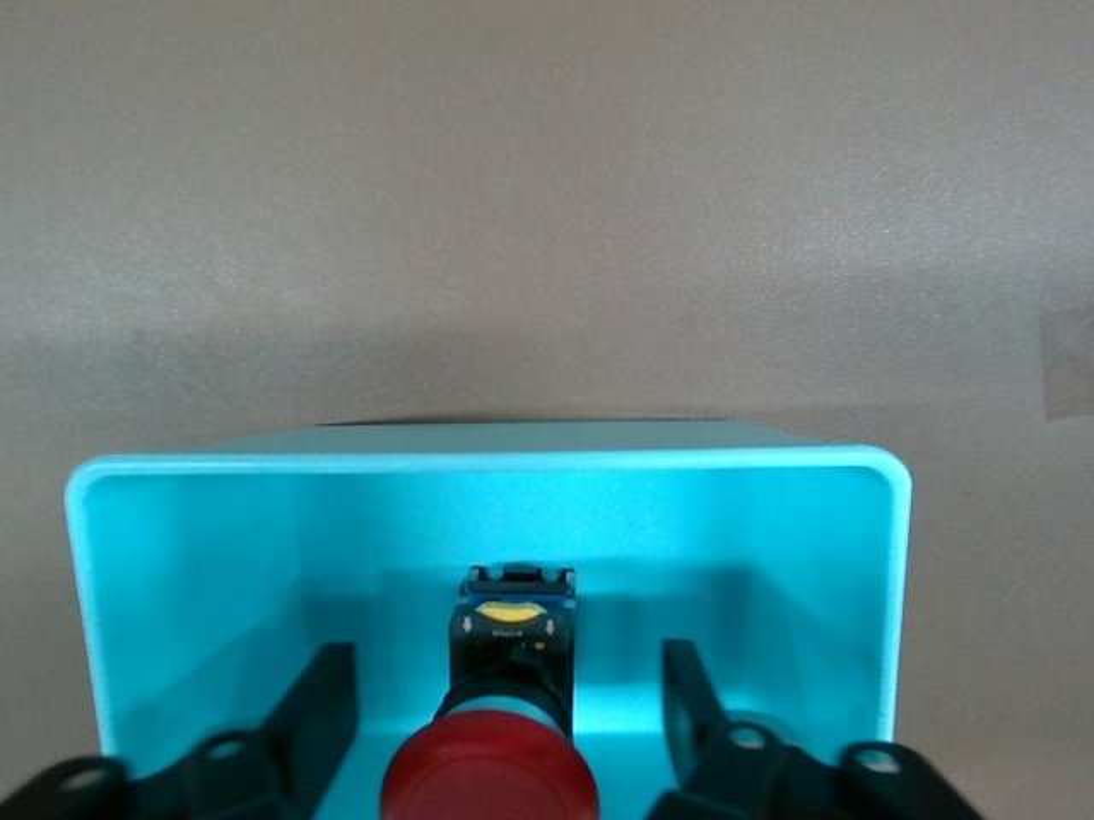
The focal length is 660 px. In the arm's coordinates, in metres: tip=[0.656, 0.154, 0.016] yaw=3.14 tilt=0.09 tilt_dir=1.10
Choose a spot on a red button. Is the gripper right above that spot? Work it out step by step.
Red button: pixel (488, 764)
Spot straight below the gripper: (519, 623)
Gap right in the picture: about 0.003 m
Gap up in the picture: about 0.017 m, ignoring height (the point only appears below the landing spot because of the viewpoint)
Picture right, in the arm's axes = (cos(yaw), sin(yaw)) = (cos(3.14), sin(3.14)) = (-1.000, 0.002)
Picture up, in the arm's axes = (-sin(yaw), cos(yaw)) = (-0.002, -1.000)
Move = gap right * picture right + gap up * picture up = 0.003 * (-1.000, 0.002) + 0.017 * (-0.002, -1.000) = (-0.003, -0.017) m
Goal = tip + move = (0.656, 0.154) + (-0.003, -0.017) = (0.653, 0.137) m
Length of the move = sqrt((-0.003)^2 + (-0.017)^2) = 0.017 m
Lined up (within 0.02 m)? 0.017 < 0.02, so yes
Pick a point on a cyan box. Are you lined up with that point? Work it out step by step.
Cyan box: pixel (754, 542)
Spot straight below the gripper: (519, 623)
Gap right in the picture: about 0.065 m
Gap up in the picture: about 0.024 m
Picture right, in the arm's axes = (cos(yaw), sin(yaw)) = (cos(3.14), sin(3.14)) = (-1.000, 0.002)
Picture up, in the arm's axes = (-sin(yaw), cos(yaw)) = (-0.002, -1.000)
Move = gap right * picture right + gap up * picture up = 0.065 * (-1.000, 0.002) + 0.024 * (-0.002, -1.000) = (-0.065, -0.024) m
Goal = tip + move = (0.656, 0.154) + (-0.065, -0.024) = (0.591, 0.130) m
Length of the move = sqrt((-0.065)^2 + (-0.024)^2) = 0.069 m
Lined up (within 0.02 m)? 0.069 >= 0.02, so no
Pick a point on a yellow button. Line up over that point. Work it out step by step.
Yellow button: pixel (506, 614)
Spot straight below the gripper: (519, 623)
Gap right in the picture: about 0.002 m
Gap up in the picture: about 0.023 m
Picture right, in the arm's axes = (cos(yaw), sin(yaw)) = (cos(3.14), sin(3.14)) = (-1.000, 0.002)
Picture up, in the arm's axes = (-sin(yaw), cos(yaw)) = (-0.002, -1.000)
Move = gap right * picture right + gap up * picture up = 0.002 * (-1.000, 0.002) + 0.023 * (-0.002, -1.000) = (-0.002, -0.023) m
Goal = tip + move = (0.656, 0.154) + (-0.002, -0.023) = (0.654, 0.131) m
Length of the move = sqrt((-0.002)^2 + (-0.023)^2) = 0.023 m
Lined up before the move (within 0.02 m)? 0.023 >= 0.02, so no
